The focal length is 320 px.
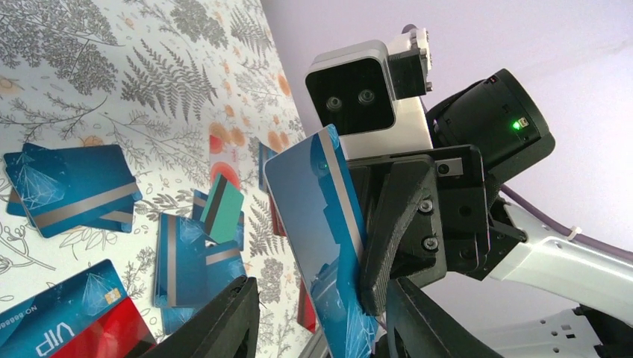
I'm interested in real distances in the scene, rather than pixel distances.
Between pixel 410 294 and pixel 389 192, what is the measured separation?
0.079 meters

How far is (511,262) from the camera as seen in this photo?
0.277 metres

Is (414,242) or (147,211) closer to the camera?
(414,242)

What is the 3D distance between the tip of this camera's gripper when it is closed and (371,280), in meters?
0.029

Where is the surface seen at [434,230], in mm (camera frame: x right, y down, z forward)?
(60, 27, 165)

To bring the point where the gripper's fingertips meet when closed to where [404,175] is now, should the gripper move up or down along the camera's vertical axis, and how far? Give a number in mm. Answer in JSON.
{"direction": "up", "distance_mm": 36}

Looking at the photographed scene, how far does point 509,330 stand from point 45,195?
0.484 m

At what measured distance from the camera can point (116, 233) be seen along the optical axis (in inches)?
10.46

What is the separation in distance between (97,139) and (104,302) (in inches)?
5.27

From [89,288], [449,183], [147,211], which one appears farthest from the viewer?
[147,211]

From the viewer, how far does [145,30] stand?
1.197 ft

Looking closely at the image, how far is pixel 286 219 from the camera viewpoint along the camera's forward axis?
0.090m

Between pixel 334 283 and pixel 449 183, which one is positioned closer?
pixel 334 283

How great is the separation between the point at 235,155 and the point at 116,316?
250mm

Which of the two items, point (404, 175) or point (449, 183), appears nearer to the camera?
point (404, 175)

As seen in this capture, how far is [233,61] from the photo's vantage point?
52.0 centimetres

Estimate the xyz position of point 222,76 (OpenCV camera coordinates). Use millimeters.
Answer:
(-142, -151, 480)

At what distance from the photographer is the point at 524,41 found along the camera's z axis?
1.987ft

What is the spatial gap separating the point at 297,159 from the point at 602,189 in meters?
0.726

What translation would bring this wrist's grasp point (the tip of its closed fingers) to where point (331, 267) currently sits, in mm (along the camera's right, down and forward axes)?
(3, -5, 12)

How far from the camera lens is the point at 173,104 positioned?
1.214ft

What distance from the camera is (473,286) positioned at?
69.7cm

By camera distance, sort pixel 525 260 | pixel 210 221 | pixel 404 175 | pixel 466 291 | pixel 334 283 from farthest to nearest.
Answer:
pixel 466 291, pixel 210 221, pixel 525 260, pixel 404 175, pixel 334 283

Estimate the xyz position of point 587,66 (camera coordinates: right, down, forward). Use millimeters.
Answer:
(486, -201, 577)

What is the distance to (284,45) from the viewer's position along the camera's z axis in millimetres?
765

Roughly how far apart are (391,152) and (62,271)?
23.9 centimetres

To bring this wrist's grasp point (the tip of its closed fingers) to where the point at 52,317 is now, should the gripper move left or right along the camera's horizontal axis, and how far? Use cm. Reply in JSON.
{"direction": "left", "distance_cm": 17.6}
